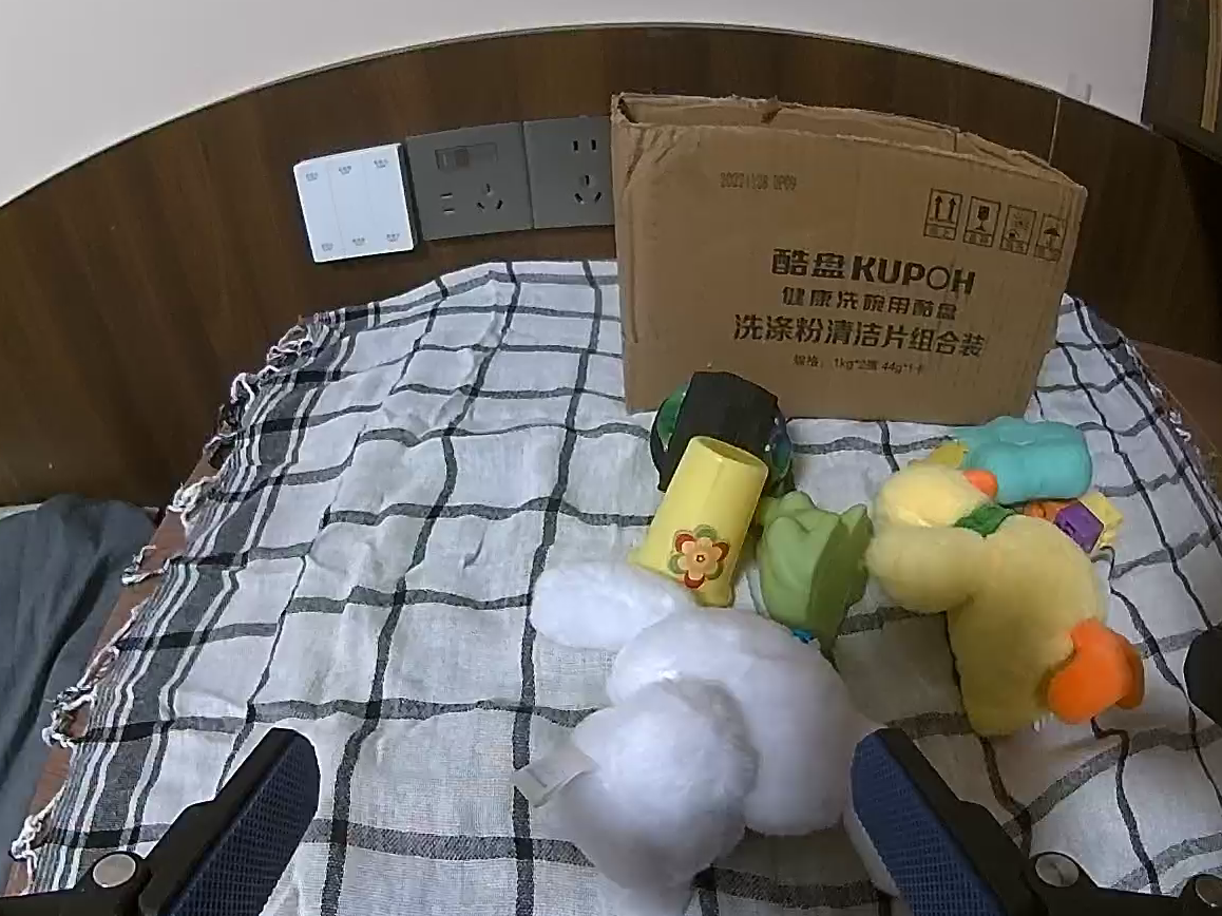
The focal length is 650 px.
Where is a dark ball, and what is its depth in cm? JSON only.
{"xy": [723, 409], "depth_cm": 24.8}
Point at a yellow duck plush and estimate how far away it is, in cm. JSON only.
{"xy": [992, 594], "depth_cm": 18.1}
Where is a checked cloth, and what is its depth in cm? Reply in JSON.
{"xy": [402, 573], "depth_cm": 26.6}
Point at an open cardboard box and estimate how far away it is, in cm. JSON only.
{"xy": [834, 267], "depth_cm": 25.7}
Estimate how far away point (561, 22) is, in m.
0.352
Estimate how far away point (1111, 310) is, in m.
0.420
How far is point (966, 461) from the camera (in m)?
0.264
